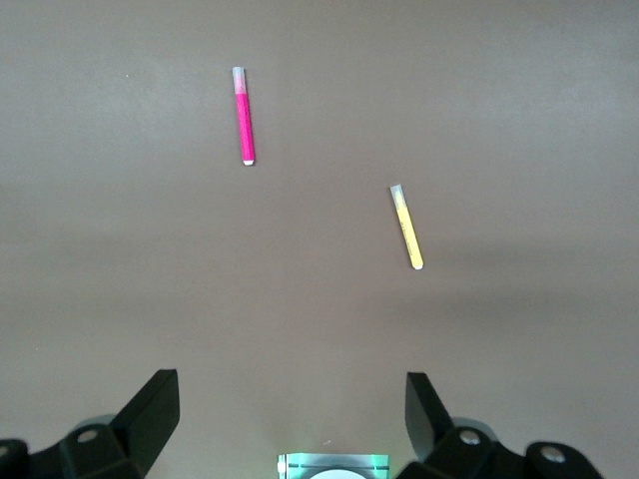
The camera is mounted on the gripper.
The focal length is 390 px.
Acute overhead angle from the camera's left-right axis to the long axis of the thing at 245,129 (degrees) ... 85°
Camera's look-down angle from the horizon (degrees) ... 78°
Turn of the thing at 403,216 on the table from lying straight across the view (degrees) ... 72°
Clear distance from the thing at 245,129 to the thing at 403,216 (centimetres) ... 20 centimetres
